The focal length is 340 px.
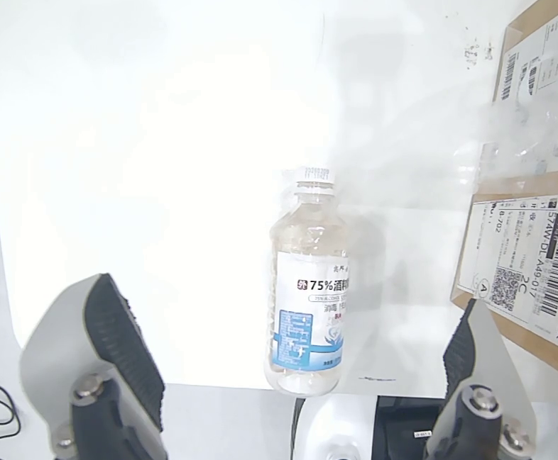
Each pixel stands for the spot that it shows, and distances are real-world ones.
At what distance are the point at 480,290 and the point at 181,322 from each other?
0.261 metres

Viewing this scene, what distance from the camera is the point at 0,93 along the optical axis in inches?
11.91

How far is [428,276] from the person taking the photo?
1.003 feet

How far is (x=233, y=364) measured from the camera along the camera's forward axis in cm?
31.8

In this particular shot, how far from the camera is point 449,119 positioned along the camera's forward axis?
29.3cm

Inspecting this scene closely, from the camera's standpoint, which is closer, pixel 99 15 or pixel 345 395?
pixel 99 15

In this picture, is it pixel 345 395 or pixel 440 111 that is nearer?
pixel 440 111

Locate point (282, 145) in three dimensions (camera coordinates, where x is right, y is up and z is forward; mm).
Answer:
(4, 70, 300)

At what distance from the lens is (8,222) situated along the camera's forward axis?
31.4 cm

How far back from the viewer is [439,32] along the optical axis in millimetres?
288

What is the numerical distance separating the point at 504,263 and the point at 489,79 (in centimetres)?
16.2

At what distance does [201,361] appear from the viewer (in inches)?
12.56

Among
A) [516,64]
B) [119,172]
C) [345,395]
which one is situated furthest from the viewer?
[345,395]

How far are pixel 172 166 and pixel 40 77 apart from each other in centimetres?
13.1

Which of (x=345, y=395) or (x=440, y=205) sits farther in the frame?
(x=345, y=395)

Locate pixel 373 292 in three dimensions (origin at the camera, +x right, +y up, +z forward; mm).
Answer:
(88, -58, 308)

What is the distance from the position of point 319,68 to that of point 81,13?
197 mm

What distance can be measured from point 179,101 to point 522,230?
27.5 centimetres

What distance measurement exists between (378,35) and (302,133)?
0.317ft

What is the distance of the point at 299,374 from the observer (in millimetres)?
248

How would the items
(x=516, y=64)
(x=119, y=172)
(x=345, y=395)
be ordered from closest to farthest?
(x=516, y=64) → (x=119, y=172) → (x=345, y=395)

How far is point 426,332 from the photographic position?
12.21 inches

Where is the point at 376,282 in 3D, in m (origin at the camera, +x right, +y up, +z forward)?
(0.090, -0.048, 0.307)
